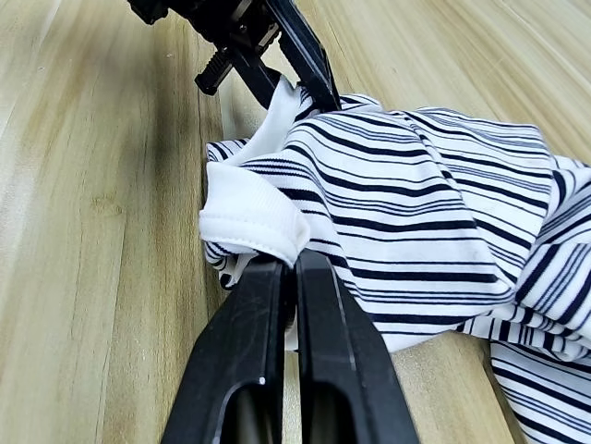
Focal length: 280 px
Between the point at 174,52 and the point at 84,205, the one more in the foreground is the point at 84,205.
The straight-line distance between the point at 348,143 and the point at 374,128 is two centimetres.
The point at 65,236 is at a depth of sixteen centimetres.
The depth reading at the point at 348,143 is fourteen centimetres.
